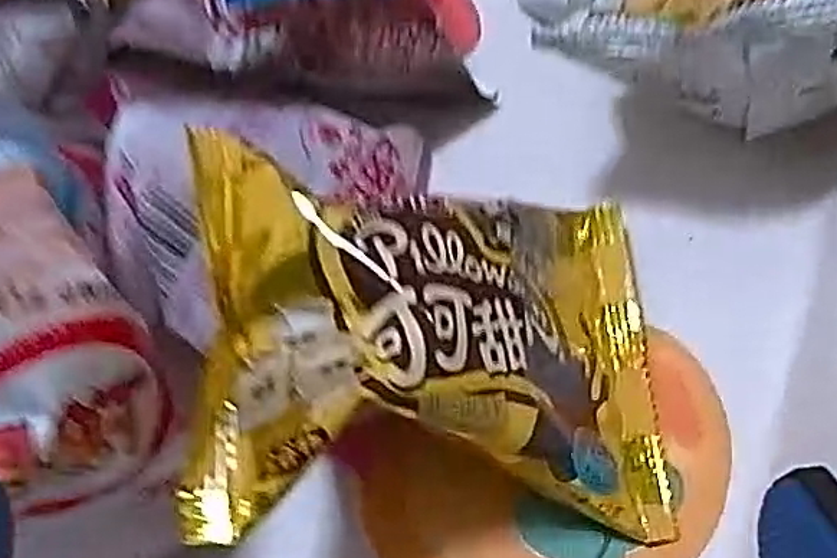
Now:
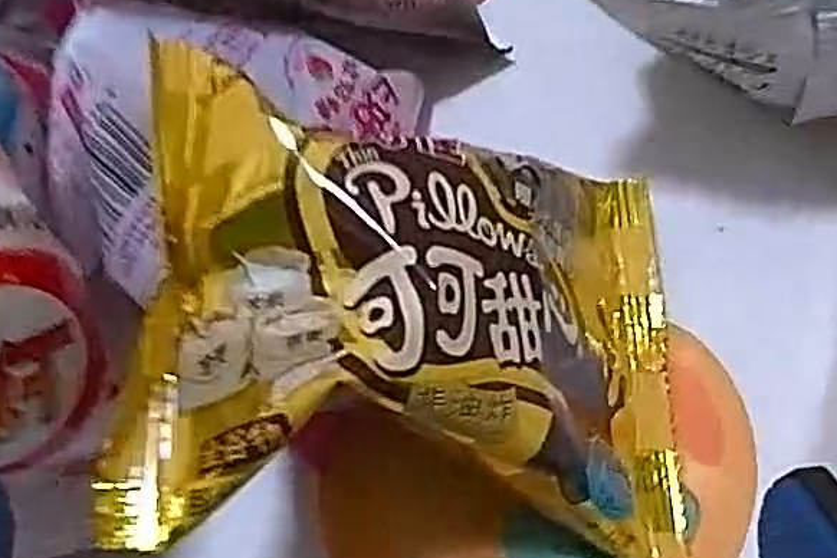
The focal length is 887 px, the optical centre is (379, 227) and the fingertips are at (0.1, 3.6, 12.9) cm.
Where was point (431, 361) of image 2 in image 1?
[434, 377]
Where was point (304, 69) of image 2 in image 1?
[317, 138]
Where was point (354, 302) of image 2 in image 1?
[370, 335]
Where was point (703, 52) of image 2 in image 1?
[657, 89]
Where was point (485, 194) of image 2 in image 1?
[470, 238]
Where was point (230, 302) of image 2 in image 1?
[273, 342]
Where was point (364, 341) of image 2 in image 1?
[379, 365]
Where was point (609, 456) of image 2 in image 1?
[595, 442]
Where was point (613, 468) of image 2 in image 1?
[599, 452]
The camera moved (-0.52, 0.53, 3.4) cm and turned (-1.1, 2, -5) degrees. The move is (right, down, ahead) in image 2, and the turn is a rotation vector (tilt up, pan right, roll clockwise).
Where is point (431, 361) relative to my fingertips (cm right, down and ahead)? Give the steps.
In image 1: (434, 377)
Lens distortion: small
With the camera's turn undone = (434, 377) rotated by (1.1, -2, 5) degrees = (390, 362)
Parallax in x = 390 - 431 = -41 px
Pixels from centre = 390 - 379 = 11 px
Depth = (focal length * move right - pixels from centre * move ahead) / parallax = (887 * (-0.52) - 11 * 3.4) / (-41) = (-461.24 - 37.4) / (-41) = -498.64 / (-41) = 12.2 cm
Right of the camera = (x - centre x) * depth / focal length = (431 - 379) * 12.2 / 887 = 0.7 cm
Down from the camera = (y - centre y) * depth / focal length = (361 - 227) * 12.2 / 887 = 1.8 cm
From the fingertips = (right, down, depth) - fingertips = (0.7, 1.8, 12.2) - (0.1, 3.6, 12.9) = (0.6, -1.8, -0.7) cm
Is that point where the fingertips would close? no
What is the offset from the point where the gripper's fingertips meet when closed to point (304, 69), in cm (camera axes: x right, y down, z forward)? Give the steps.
In image 1: (317, 138)
Lens distortion: small
With the camera's turn undone = (317, 138) rotated by (1.1, -2, 5) degrees = (294, 114)
Parallax in y = 114 - 69 = 45 px
Pixels from centre = 114 - 227 = -113 px
Depth = (focal length * move down - pixels from centre * move ahead) / parallax = (887 * 0.53 - (-113) * 3.4) / 45 = (470.11 - (-384.2)) / 45 = 854.31 / 45 = 19.0 cm
Right of the camera = (x - centre x) * depth / focal length = (304 - 379) * 19.0 / 887 = -1.6 cm
Down from the camera = (y - centre y) * depth / focal length = (69 - 227) * 19.0 / 887 = -3.4 cm
From the fingertips = (right, down, depth) - fingertips = (-1.6, -3.4, 19.0) - (0.1, 3.6, 12.9) = (-1.7, -7.0, 6.1) cm
Is that point where the fingertips would close? no
